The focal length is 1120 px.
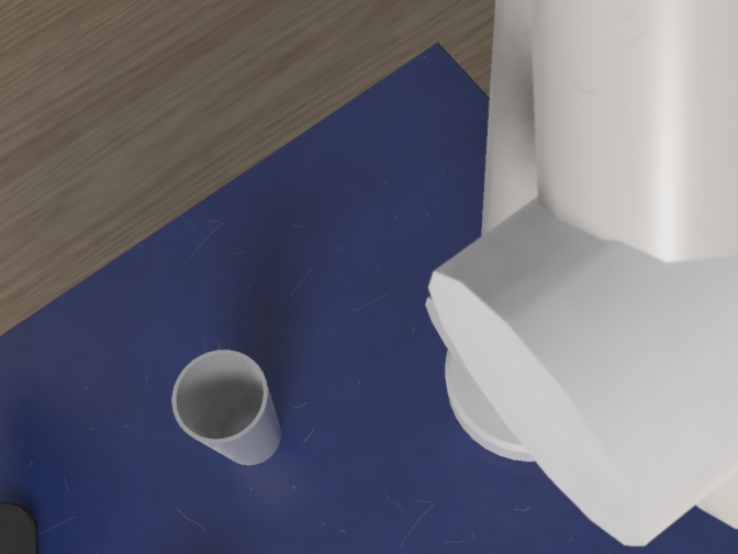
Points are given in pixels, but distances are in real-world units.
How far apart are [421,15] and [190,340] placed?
1.084 metres

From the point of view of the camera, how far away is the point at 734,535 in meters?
0.815

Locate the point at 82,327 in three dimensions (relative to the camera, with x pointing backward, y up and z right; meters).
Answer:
(-0.938, -0.042, -0.238)

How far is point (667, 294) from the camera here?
0.939ft

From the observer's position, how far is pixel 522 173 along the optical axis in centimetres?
47.3

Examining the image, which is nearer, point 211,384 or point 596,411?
point 596,411

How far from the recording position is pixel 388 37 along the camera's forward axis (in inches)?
72.97

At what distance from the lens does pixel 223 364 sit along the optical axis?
815 millimetres

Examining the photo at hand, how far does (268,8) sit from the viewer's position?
1.903m

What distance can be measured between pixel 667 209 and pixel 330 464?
61.7 cm

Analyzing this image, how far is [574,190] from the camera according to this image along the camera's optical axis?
29.9 centimetres

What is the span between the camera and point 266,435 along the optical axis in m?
0.823

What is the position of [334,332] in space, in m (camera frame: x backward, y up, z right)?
(-0.912, -0.045, -0.028)

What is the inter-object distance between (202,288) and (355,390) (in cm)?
15.9

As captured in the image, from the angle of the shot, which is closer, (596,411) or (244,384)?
(596,411)

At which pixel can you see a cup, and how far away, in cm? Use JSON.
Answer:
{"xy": [227, 407], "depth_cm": 87.4}

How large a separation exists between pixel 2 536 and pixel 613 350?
700mm
